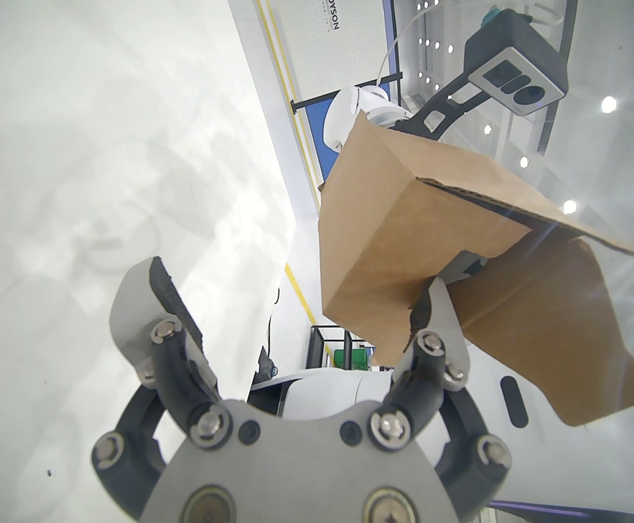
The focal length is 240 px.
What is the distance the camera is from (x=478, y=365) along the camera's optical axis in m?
0.38

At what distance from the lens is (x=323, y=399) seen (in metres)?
0.51

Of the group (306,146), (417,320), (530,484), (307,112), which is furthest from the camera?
(306,146)

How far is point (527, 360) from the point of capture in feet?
0.36

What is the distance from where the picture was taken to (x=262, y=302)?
1.582ft

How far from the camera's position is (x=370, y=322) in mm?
131

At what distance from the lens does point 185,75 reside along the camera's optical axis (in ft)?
0.98

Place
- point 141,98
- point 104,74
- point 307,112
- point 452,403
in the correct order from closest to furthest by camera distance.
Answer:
1. point 452,403
2. point 104,74
3. point 141,98
4. point 307,112

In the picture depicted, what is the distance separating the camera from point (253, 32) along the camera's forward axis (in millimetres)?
1913

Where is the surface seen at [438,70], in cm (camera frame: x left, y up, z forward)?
(-278.0, 400.9, 459.4)

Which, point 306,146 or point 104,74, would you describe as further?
point 306,146

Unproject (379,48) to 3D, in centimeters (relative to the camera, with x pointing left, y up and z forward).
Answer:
(-73.5, 207.3, 214.9)

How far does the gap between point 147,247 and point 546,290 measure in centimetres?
30.1

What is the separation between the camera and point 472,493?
0.05m

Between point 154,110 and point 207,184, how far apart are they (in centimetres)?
10.4

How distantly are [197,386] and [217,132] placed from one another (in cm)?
39.2

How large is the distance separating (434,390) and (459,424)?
14 mm

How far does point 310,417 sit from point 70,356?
0.46 metres

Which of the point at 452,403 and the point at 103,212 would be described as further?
the point at 103,212

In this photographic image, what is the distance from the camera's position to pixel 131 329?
7.7cm

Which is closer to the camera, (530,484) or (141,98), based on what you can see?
(141,98)

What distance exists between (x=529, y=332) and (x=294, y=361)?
2.18m

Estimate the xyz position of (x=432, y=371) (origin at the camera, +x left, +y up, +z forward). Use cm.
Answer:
(-4.1, -3.3, 7.4)
